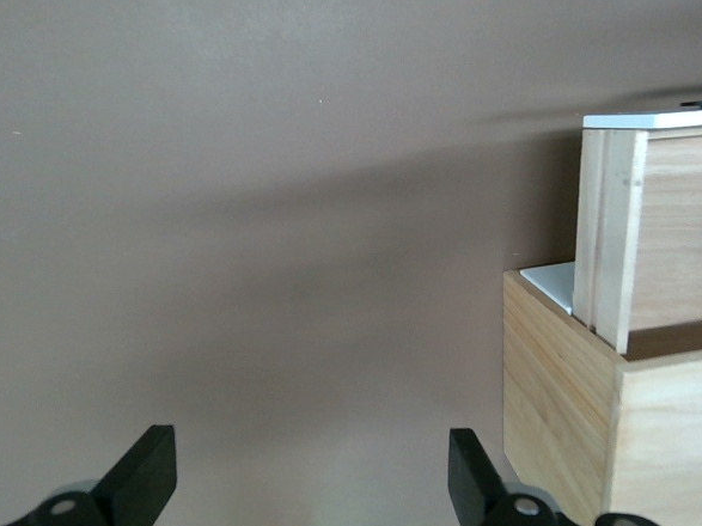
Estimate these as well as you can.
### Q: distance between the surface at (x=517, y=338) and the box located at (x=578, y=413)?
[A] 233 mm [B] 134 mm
[B] 134 mm

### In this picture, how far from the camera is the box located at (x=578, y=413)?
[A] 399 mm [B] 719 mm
[A] 399 mm

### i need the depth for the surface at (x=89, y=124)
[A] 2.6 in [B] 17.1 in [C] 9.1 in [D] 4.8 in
[B] 17.1 in

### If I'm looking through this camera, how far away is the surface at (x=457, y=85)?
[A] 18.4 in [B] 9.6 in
[A] 18.4 in

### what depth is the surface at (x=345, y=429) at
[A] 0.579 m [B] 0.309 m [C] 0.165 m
[A] 0.579 m

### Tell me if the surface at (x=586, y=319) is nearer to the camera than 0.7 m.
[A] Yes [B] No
[A] Yes

